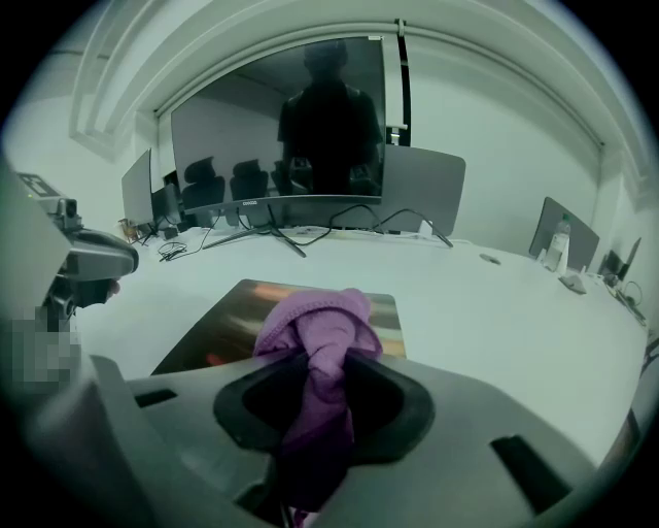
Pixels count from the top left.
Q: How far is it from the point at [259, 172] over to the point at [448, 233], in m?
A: 0.541
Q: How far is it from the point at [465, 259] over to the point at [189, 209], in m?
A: 0.809
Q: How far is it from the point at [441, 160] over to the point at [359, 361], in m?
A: 0.496
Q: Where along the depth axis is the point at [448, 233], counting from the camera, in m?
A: 0.403
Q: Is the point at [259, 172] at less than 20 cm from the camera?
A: no
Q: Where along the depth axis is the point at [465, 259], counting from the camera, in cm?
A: 31.1
